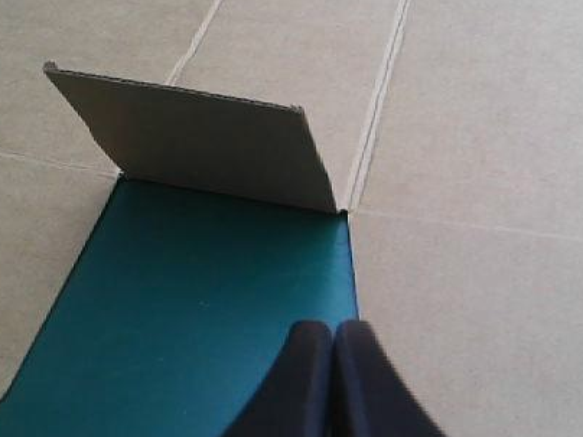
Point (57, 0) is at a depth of 40.9 centimetres.
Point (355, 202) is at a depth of 31.1 centimetres.
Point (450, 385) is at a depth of 26.0 centimetres.
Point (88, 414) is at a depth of 26.7 centimetres.
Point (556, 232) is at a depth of 29.4 centimetres.
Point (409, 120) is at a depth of 33.5 centimetres.
